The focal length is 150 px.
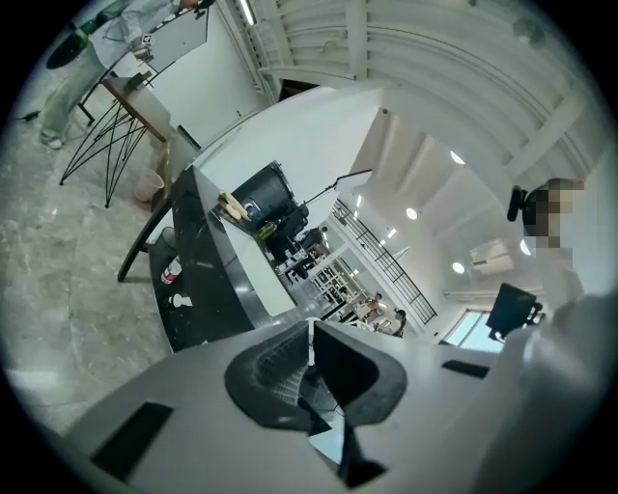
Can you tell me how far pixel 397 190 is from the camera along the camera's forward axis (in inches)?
228.94

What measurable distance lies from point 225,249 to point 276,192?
1477mm

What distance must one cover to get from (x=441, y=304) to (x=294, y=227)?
6854mm

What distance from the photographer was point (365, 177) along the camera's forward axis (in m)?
1.53

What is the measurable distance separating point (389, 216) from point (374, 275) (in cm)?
265.9

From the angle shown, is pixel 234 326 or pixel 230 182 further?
pixel 230 182

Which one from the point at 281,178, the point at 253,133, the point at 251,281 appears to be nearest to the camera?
the point at 251,281

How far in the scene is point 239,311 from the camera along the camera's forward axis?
0.970ft

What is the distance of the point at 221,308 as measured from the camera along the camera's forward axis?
0.996 feet

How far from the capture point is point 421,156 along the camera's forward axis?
4.00 meters

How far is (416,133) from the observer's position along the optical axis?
143.23 inches

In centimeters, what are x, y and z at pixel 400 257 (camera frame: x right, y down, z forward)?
(370.7, 38.9, 563.2)

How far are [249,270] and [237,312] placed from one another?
19.4 cm

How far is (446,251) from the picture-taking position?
499.2 centimetres

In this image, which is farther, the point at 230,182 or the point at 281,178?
the point at 281,178

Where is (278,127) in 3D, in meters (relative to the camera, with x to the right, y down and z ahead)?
(-0.313, -1.104, 1.093)

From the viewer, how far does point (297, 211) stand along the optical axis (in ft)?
7.15

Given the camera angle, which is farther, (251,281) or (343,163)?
(343,163)

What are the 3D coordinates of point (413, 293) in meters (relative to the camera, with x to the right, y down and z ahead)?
(4.158, 1.893, 5.157)

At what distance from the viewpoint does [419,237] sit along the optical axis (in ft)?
17.73

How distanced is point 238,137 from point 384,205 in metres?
6.34

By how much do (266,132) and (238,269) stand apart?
129.8cm

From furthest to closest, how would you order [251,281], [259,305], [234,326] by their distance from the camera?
[251,281]
[259,305]
[234,326]
